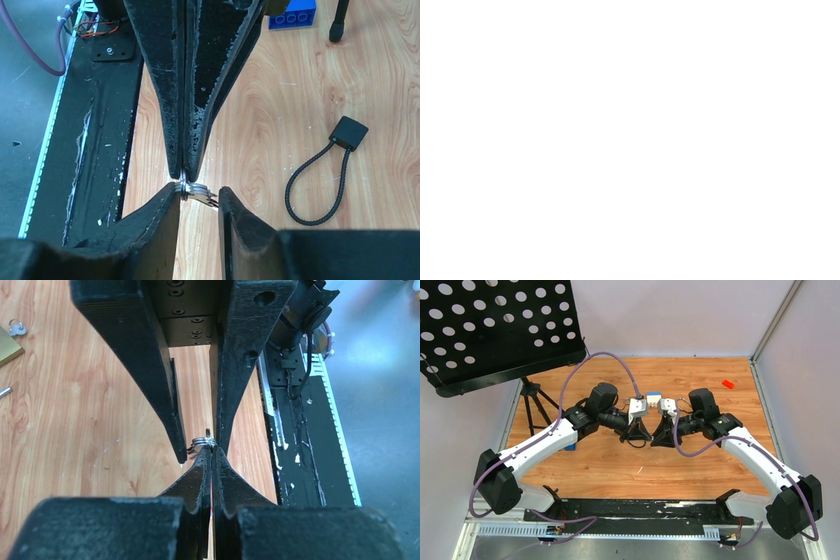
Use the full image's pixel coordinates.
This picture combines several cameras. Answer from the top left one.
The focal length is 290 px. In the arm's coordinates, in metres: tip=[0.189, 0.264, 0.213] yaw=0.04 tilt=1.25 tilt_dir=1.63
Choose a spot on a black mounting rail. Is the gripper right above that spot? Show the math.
Black mounting rail: at (97, 131)
Where the gripper would land: (198, 190)
Error right in the picture ≈ -0.171 m
Error up in the picture ≈ 0.142 m
Picture right, in the arm's axes = (cos(yaw), sin(yaw)) = (cos(0.04), sin(0.04)) = (0.999, 0.040)
Picture up, in the arm's axes = (-sin(yaw), cos(yaw)) = (-0.040, 0.999)
Move = error right × picture right + error up × picture up = -0.171 × (0.999, 0.040) + 0.142 × (-0.040, 0.999) = (-0.177, 0.135) m
Goal = tip + move = (0.189, 0.264) + (-0.177, 0.135) = (0.012, 0.399) m
Distance to move = √((-0.177)² + 0.135²) = 0.223 m
Lined up (within 0.02 m)? 0.223 ≥ 0.02, so no
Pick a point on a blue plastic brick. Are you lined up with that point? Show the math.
Blue plastic brick: at (293, 12)
Where the gripper would land: (198, 190)
Error right in the picture ≈ 0.110 m
Error up in the picture ≈ 0.297 m
Picture right, in the arm's axes = (cos(yaw), sin(yaw)) = (cos(0.04), sin(0.04)) = (0.999, 0.040)
Picture up, in the arm's axes = (-sin(yaw), cos(yaw)) = (-0.040, 0.999)
Move = error right × picture right + error up × picture up = 0.110 × (0.999, 0.040) + 0.297 × (-0.040, 0.999) = (0.098, 0.301) m
Goal = tip + move = (0.189, 0.264) + (0.098, 0.301) = (0.287, 0.565) m
Distance to move = √(0.098² + 0.301²) = 0.317 m
Lined up (within 0.02 m)? 0.317 ≥ 0.02, so no
